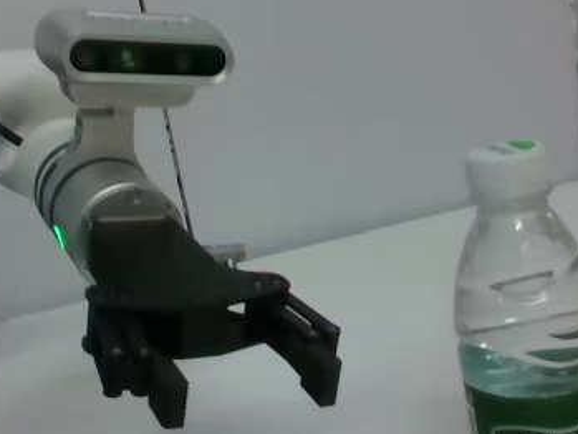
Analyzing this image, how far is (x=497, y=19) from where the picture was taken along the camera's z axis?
3.115ft

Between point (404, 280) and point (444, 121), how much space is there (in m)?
0.215

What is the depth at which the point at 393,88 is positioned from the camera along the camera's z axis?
94.1 cm

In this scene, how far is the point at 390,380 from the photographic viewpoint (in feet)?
2.085

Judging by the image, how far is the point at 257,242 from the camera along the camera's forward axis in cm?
94.4

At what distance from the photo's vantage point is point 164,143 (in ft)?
2.952

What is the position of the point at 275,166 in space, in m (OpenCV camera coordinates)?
(-0.012, -0.047, 0.931)

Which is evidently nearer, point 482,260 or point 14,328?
point 482,260

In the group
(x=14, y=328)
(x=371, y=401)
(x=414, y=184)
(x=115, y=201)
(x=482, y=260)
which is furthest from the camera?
(x=414, y=184)

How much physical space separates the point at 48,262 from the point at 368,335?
32.3cm

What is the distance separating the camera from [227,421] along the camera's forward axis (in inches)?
24.32

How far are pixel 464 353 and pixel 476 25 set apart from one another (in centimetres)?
58.0

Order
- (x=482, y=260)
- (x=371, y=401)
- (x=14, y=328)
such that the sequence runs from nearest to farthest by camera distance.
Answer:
(x=482, y=260) → (x=371, y=401) → (x=14, y=328)

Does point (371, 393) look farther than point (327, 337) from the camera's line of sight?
Yes

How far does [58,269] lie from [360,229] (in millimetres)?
287

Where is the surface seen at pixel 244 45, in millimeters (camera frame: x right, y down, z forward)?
(-40, -154, 898)

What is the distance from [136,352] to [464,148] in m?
0.611

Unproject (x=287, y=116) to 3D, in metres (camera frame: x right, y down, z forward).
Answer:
(-0.002, -0.093, 0.923)

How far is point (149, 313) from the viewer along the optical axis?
43.8 cm

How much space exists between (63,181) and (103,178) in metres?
0.027

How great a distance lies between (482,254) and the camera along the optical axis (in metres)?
0.410

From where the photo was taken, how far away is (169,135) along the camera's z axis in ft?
2.950

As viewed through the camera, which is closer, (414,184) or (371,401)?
(371,401)
